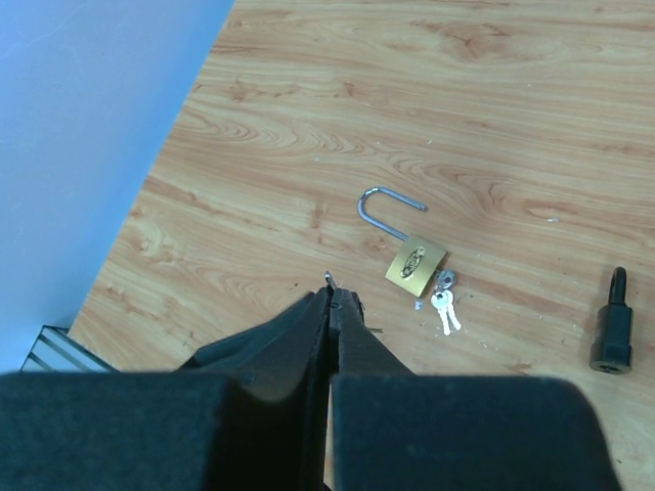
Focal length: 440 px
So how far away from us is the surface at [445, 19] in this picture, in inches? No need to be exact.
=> 22
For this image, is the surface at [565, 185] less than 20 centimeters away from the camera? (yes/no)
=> No
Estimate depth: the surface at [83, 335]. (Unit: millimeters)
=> 659
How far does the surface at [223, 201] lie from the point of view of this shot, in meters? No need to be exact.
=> 0.62
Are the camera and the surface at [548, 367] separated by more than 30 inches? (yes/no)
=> No
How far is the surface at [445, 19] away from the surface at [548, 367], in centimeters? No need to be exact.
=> 44
